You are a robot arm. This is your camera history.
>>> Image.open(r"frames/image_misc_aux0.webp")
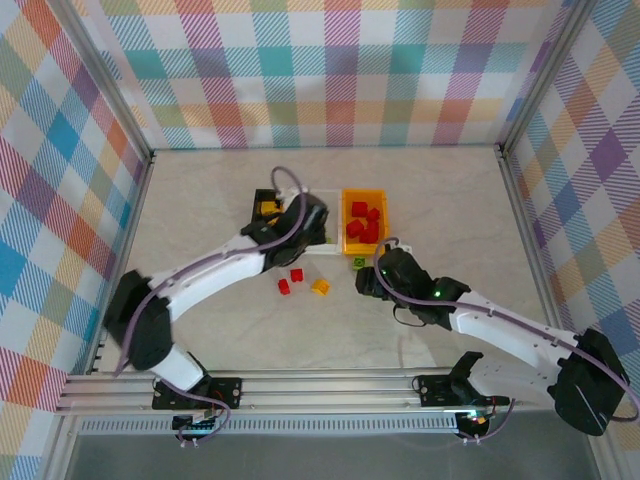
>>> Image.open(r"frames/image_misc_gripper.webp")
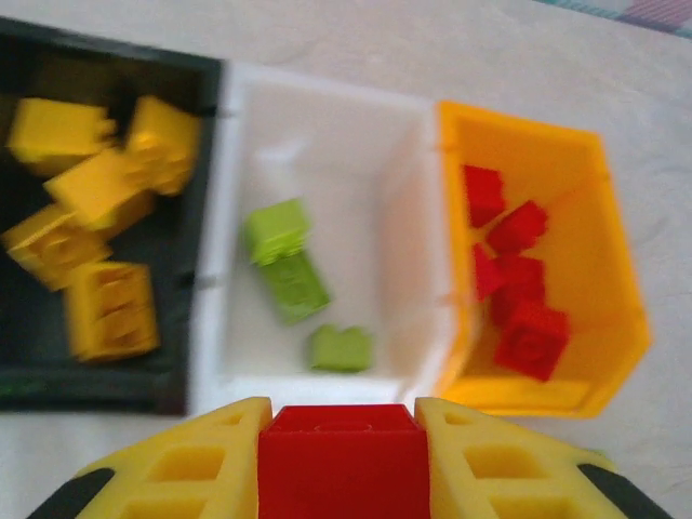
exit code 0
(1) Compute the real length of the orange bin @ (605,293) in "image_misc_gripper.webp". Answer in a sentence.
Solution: I'd guess 18.0 cm.
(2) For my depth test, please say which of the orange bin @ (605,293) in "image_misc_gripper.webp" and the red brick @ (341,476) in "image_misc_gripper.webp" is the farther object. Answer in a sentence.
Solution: The orange bin lies farther out.
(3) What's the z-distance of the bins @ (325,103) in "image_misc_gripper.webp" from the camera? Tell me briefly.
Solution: About 24.2 cm from the camera.
